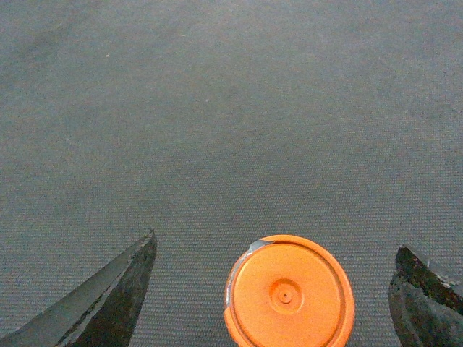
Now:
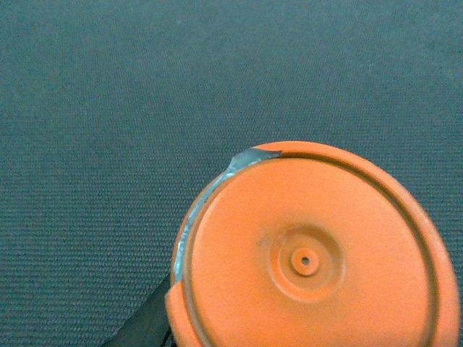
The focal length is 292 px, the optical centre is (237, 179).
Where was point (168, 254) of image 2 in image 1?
[202, 289]
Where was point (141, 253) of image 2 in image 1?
[182, 289]
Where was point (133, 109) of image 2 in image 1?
[174, 175]
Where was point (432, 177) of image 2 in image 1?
[409, 227]
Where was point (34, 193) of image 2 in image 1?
[104, 243]
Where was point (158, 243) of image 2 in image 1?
[195, 282]
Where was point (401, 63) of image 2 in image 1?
[387, 128]
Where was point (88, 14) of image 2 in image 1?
[138, 97]
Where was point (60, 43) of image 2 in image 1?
[118, 122]
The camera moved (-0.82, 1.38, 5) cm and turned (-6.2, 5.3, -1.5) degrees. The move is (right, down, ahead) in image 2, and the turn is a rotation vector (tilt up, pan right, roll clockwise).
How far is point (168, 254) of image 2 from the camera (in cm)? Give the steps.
Match in image 1: (202, 289)
Lens distortion: small
Corrected for the turn = (202, 289) rotated by (6.2, -5.3, 1.5) degrees = (173, 254)
Disparity in x = 173 - 168 = 5 px, too small to triangulate
Depth ≈ 13.4 cm
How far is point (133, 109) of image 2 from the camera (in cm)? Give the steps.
Match in image 1: (174, 175)
Lens distortion: small
Corrected for the turn = (174, 175) rotated by (6.2, -5.3, 1.5) degrees = (145, 141)
Disparity in y = 141 - 109 = 32 px
Pixels from centre = 141 - 179 = -38 px
Depth = (focal length × move down - pixels from centre × move ahead) / disparity = (292 × 1.38 - (-38) × 5) / 32 = (402.96 - (-190)) / 32 = 592.96 / 32 = 18.5 cm
